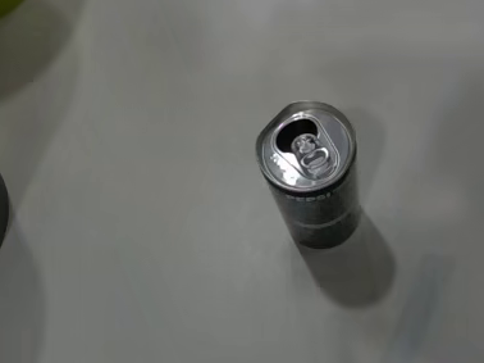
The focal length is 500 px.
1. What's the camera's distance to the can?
26.2 cm.
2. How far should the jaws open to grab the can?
4.7 cm.
